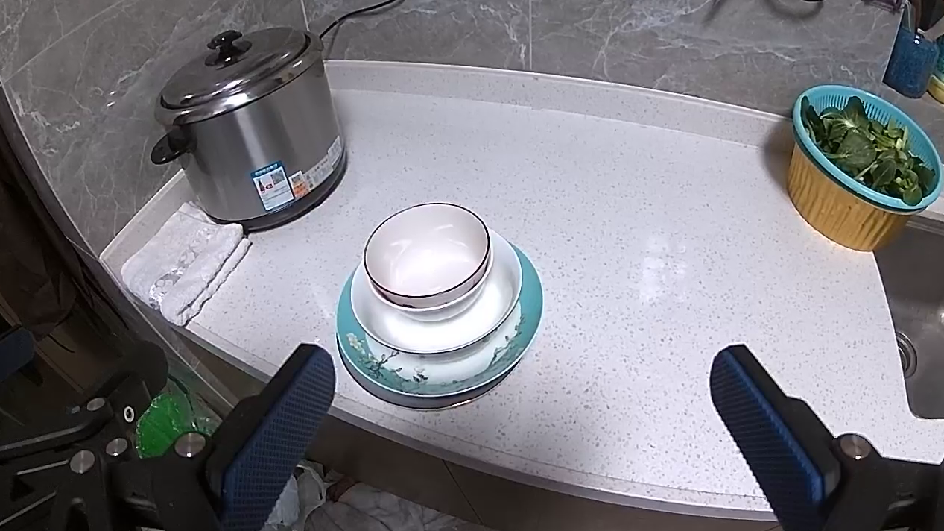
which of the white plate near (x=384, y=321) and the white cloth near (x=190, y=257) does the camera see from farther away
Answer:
the white cloth
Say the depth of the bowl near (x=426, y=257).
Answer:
42.4 centimetres
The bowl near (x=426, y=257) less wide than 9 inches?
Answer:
yes
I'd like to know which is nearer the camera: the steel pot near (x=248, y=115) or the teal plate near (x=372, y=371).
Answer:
the teal plate
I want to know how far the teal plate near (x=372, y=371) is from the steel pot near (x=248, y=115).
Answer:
32.2 centimetres
